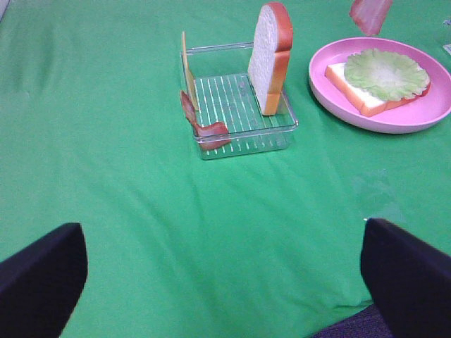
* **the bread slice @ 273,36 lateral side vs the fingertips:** right
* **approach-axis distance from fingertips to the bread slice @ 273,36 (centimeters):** 36.5
